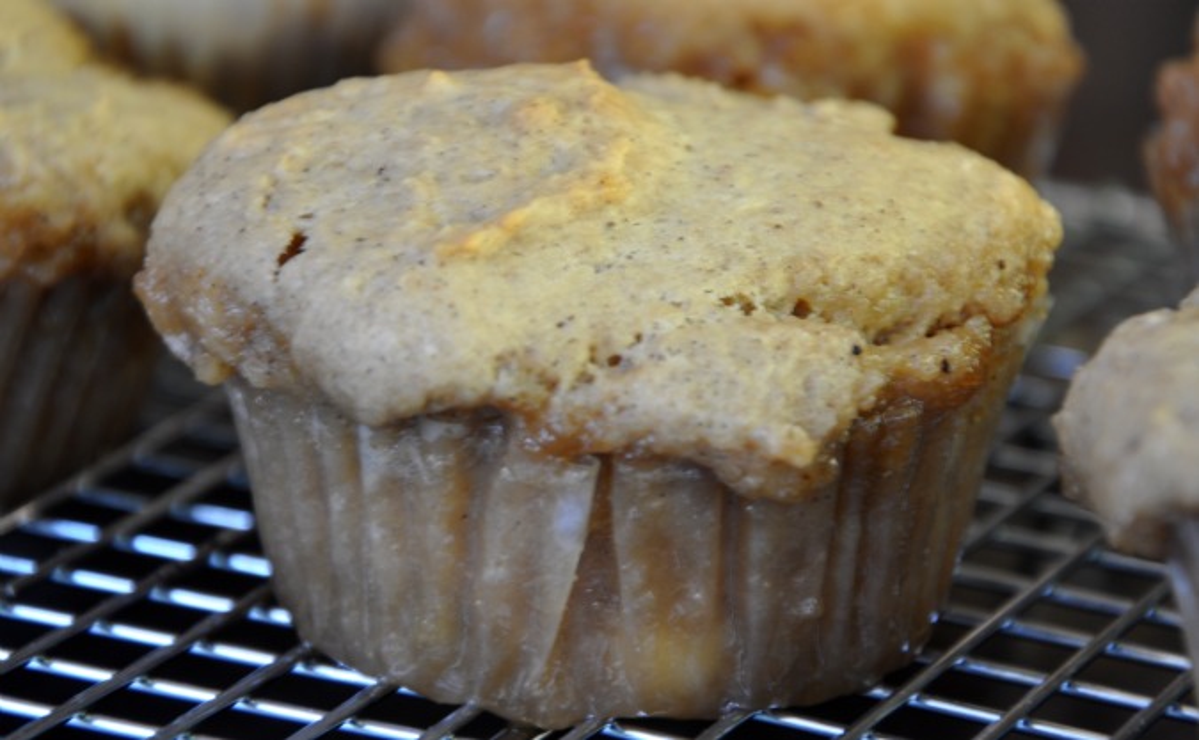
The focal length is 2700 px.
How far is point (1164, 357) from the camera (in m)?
0.207
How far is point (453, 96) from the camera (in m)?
0.245
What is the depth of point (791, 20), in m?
0.288
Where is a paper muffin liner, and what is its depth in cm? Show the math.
Pixel: (606, 556)
Edge pixels: (265, 545), (952, 566)
Span in pixels = √((952 − 265)² + (566 − 545)²) = 687 px
Real span ≈ 5.9 cm
Distance from the camera = focal length × real span / span in pixels = 2700 × 5.9 / 687 = 23.2 cm
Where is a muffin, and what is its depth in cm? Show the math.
Pixel: (599, 375)
Edge pixels: (151, 318), (990, 425)
Span in pixels = √((990 − 151)² + (425 − 318)²) = 846 px
Real span ≈ 7.1 cm
Distance from the camera = focal length × real span / span in pixels = 2700 × 7.1 / 846 = 22.7 cm
